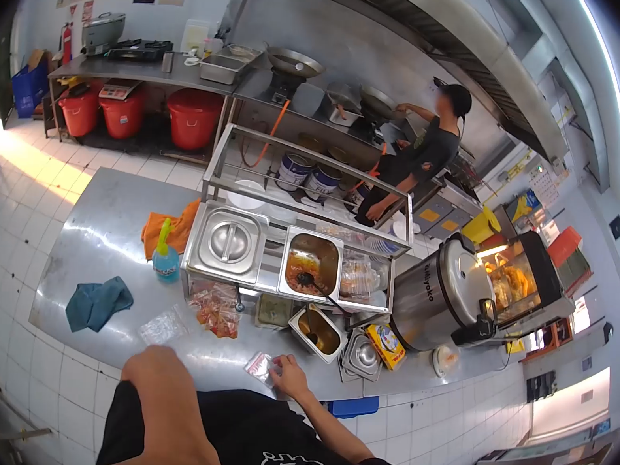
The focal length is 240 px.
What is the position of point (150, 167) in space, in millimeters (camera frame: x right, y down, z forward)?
(-1364, -569, 1698)

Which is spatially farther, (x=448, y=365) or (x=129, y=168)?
(x=129, y=168)

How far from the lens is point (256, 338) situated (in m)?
0.677

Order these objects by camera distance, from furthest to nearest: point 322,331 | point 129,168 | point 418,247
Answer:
point 418,247
point 129,168
point 322,331

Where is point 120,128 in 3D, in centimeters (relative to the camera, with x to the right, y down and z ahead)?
(-166.5, -93.9, 149.6)

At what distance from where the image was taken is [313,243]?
2.213ft

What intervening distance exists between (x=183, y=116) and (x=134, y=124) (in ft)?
1.891

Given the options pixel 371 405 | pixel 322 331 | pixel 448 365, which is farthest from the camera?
pixel 371 405

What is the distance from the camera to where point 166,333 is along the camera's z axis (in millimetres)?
563

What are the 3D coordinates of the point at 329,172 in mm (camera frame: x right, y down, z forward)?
(180, -545, 2165)

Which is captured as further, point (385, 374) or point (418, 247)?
point (418, 247)

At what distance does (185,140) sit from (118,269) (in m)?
1.567

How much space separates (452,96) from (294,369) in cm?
151.8

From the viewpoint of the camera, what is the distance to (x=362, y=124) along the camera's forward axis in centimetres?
185.5

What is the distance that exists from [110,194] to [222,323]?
2.088ft

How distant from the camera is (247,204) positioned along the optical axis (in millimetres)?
798

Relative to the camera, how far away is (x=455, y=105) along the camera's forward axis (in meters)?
1.056

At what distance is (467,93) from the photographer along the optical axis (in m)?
0.968

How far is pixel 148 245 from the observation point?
653 millimetres

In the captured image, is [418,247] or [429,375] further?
[418,247]

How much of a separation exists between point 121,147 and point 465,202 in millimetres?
3557

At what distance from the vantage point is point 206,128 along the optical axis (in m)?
1.750

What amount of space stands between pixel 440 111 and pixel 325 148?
1379 millimetres
